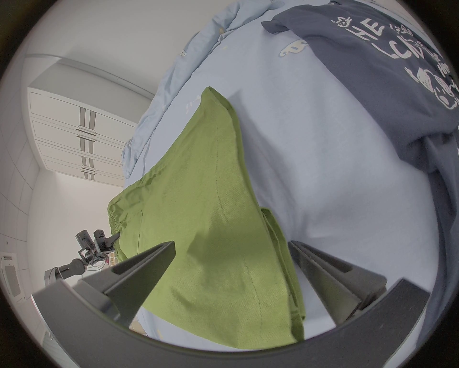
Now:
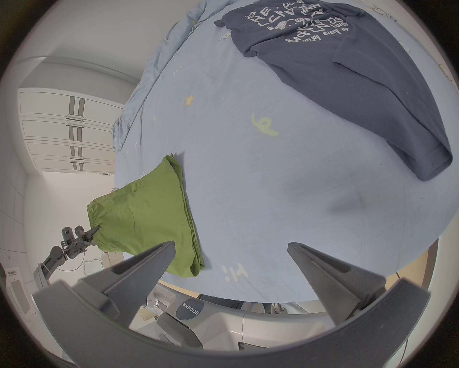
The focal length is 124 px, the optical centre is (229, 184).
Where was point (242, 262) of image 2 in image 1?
out of view
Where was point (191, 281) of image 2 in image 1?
out of view
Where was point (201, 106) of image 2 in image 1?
hidden
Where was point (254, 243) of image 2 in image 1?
out of view
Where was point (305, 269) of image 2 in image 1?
on the gripper
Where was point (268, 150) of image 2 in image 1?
out of view
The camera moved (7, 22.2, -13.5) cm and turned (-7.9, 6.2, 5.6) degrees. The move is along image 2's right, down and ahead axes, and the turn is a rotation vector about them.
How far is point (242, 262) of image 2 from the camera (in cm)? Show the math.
In image 1: out of view, so can't triangulate
Estimated depth ≈ 17.3 cm
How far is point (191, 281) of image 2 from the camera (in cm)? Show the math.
In image 1: out of view, so can't triangulate
Estimated depth ≈ 24.0 cm
